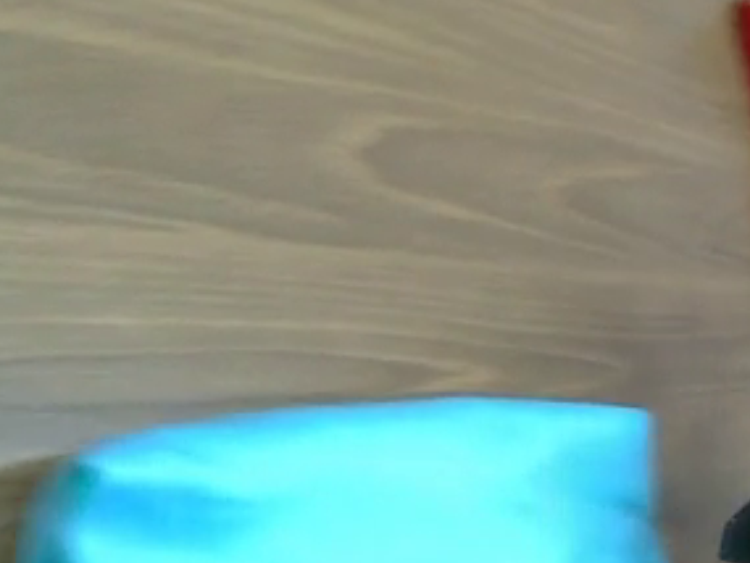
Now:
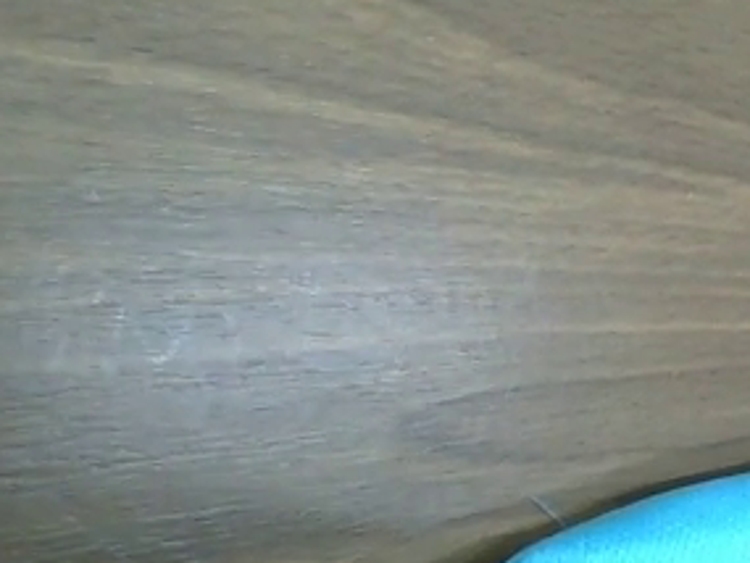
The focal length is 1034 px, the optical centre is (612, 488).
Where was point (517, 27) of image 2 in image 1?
out of view
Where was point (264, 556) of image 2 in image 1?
out of view
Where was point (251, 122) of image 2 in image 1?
out of view
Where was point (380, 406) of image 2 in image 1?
out of view
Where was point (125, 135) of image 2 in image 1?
out of view
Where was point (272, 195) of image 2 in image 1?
out of view
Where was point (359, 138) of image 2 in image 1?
out of view
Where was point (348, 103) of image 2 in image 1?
out of view
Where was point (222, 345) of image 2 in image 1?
out of view
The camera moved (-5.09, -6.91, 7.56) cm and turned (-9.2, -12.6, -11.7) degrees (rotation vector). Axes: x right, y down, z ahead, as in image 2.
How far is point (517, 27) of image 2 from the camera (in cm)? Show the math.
Match in image 1: out of view, so can't triangulate
Estimated depth ≈ 15.3 cm
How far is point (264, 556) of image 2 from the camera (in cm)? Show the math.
Match in image 1: out of view, so can't triangulate
Estimated depth ≈ 13.2 cm
